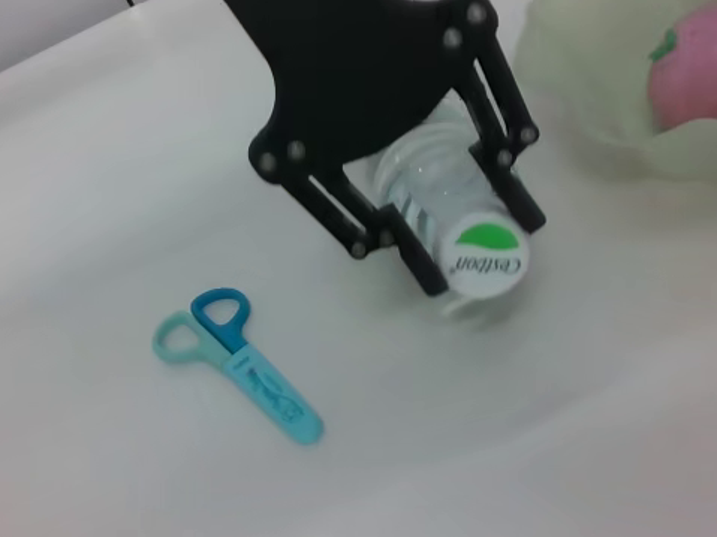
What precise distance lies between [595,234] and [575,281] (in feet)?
0.101

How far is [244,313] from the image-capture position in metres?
0.452

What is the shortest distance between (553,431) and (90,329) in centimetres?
25.7

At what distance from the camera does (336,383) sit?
0.404 meters

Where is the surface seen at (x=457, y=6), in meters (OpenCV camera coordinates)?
(0.031, -0.083, 0.291)

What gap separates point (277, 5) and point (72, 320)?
27.6 cm

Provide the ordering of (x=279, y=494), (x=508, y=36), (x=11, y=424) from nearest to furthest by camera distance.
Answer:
(x=279, y=494)
(x=11, y=424)
(x=508, y=36)

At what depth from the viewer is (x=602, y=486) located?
332 millimetres

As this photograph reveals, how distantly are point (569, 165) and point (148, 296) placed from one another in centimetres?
23.3

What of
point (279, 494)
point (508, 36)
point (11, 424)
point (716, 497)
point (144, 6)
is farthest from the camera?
point (144, 6)

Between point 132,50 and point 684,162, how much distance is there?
0.486 meters

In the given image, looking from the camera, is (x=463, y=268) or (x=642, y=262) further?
(x=642, y=262)

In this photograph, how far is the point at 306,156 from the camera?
31.6 centimetres

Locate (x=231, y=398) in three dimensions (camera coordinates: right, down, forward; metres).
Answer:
(-0.059, 0.060, 0.417)

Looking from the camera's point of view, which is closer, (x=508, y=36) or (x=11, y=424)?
(x=11, y=424)

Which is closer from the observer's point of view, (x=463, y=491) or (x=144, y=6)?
(x=463, y=491)

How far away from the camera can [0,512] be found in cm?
40.9

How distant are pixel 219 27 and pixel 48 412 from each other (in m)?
0.376

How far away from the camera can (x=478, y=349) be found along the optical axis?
395mm

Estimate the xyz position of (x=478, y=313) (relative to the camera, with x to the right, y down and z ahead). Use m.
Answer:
(0.054, 0.020, 0.410)

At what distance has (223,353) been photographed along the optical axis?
43.1 centimetres

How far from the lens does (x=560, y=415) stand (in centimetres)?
35.8

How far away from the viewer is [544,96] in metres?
0.434
